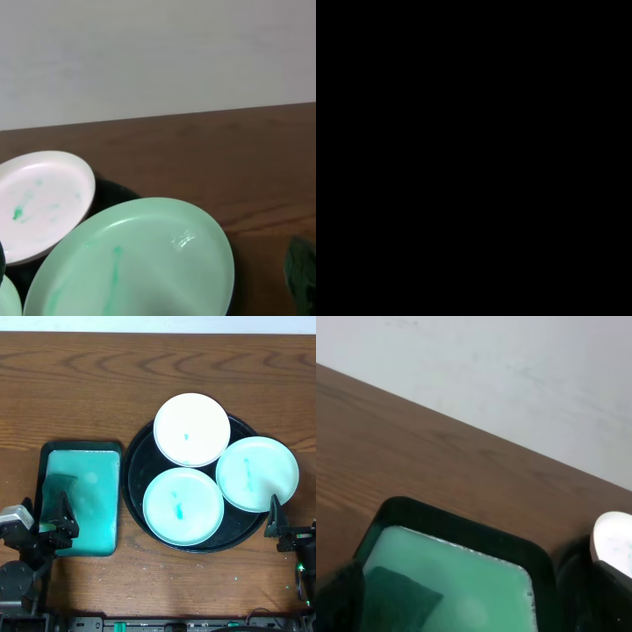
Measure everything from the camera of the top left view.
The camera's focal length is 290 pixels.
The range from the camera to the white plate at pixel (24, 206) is 360 mm.
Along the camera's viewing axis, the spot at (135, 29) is 526 mm out.
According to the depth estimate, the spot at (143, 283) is 254 mm from the camera.
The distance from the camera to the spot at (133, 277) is 260 mm.
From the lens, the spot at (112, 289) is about 254 mm away.
